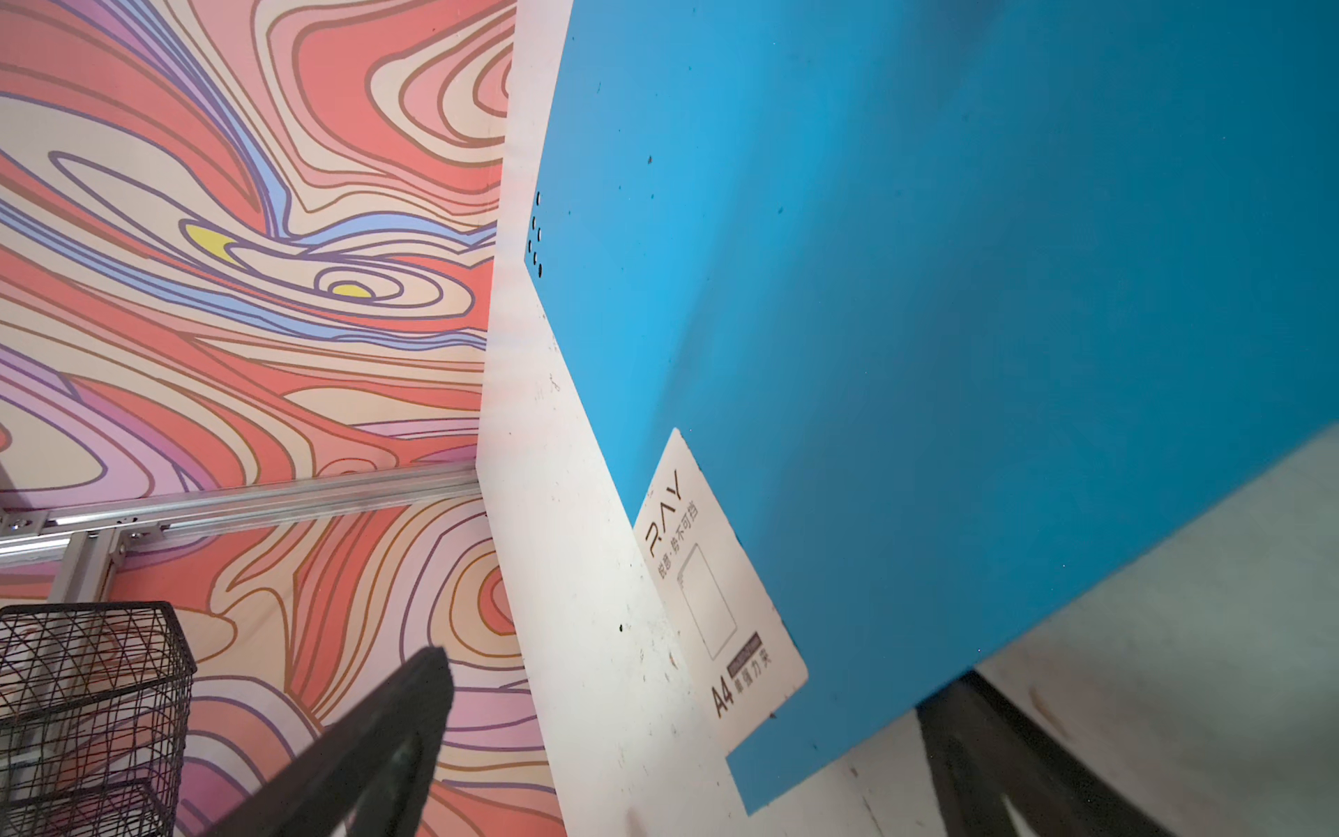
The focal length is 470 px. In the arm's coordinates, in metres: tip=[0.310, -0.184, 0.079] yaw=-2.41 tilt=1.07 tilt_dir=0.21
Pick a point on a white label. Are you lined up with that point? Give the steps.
White label: pixel (717, 580)
Where the gripper would land, going straight down: (805, 631)
Offset right in the picture ~ -0.038 m
Offset up in the picture ~ 0.000 m
Picture right, in the arm's axes = (cos(yaw), sin(yaw)) = (cos(-2.41), sin(-2.41)) = (-0.744, -0.668)
Picture up, in the arm's axes = (-sin(yaw), cos(yaw)) = (0.668, -0.744)
Move = offset right * picture right + offset up * picture up = -0.038 * (-0.744, -0.668) + 0.000 * (0.668, -0.744) = (0.028, 0.025) m
Target = tip + move = (0.310, -0.184) + (0.028, 0.025) = (0.338, -0.159) m
Length of the move = sqrt(0.028**2 + 0.025**2) = 0.038 m
Lined up (within 0.02 m)? 0.038 >= 0.02, so no
